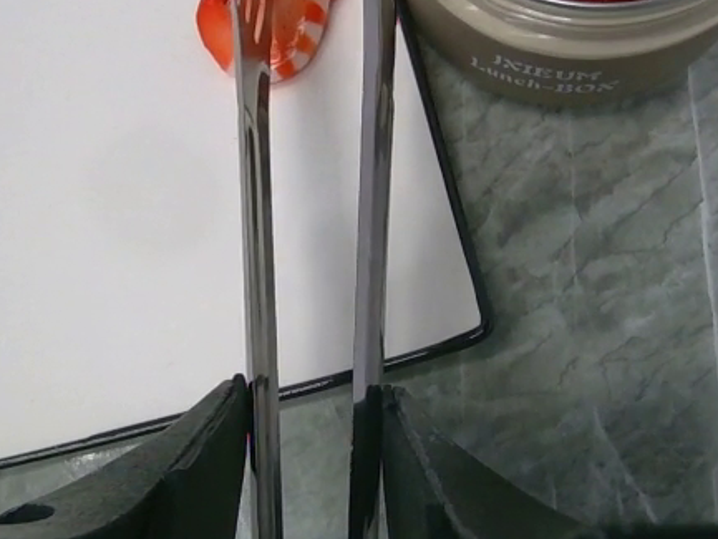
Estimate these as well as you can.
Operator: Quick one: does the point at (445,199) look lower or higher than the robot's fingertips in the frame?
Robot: The point at (445,199) is higher in the frame.
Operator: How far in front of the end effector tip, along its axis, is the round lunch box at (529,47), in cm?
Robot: Estimated 8.9 cm.
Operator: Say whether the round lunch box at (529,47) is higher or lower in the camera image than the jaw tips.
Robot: In the camera image, the round lunch box at (529,47) appears higher than the jaw tips.
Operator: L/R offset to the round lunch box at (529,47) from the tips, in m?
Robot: That's 0.056 m to the right.
